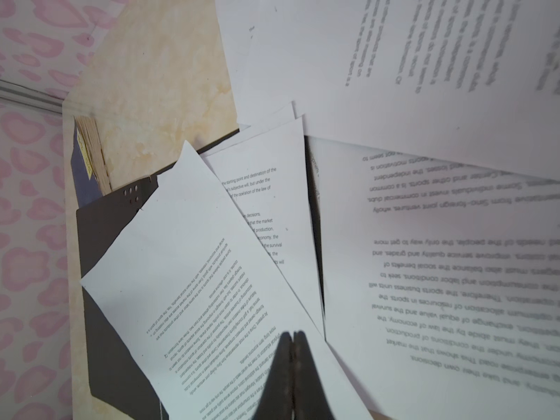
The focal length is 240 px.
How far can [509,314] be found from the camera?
4.23 inches

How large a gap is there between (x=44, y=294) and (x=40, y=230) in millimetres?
141

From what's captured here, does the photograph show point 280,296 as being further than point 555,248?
Yes

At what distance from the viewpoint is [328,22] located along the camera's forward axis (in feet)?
0.542

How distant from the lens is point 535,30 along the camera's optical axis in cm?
10.2

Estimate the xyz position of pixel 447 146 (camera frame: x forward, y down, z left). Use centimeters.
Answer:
(12.2, -3.2, -9.1)

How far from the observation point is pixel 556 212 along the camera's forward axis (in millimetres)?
98

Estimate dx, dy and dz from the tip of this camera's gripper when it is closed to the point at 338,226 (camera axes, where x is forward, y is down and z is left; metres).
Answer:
(0.067, -0.040, -0.037)

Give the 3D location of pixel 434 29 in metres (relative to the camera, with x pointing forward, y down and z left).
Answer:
(0.126, -0.094, -0.086)

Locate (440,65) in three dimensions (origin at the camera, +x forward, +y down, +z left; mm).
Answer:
(125, -74, -89)

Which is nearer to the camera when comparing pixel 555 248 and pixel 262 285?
pixel 555 248

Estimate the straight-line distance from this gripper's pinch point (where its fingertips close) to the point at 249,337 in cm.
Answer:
12.9

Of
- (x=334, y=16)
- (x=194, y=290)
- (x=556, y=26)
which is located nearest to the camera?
(x=556, y=26)

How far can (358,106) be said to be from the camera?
0.498ft

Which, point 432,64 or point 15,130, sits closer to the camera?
point 432,64

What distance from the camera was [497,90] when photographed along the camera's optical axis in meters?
0.110

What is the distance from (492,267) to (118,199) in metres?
0.425

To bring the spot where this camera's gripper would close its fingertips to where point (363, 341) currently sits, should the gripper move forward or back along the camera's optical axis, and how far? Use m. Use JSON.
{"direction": "forward", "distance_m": 0.056}

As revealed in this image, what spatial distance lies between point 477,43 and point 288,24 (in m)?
0.131

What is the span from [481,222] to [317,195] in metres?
0.095

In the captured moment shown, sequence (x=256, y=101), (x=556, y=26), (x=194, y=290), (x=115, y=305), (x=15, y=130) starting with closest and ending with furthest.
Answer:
(x=556, y=26)
(x=256, y=101)
(x=194, y=290)
(x=115, y=305)
(x=15, y=130)

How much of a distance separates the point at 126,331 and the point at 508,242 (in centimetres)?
41.9

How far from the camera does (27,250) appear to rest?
569 mm

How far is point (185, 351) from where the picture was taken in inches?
10.33

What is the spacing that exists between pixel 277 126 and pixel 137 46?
0.305 meters

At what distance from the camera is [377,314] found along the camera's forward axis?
0.145 metres

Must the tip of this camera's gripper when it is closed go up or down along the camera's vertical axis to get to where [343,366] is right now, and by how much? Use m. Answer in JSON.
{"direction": "down", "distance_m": 0.049}
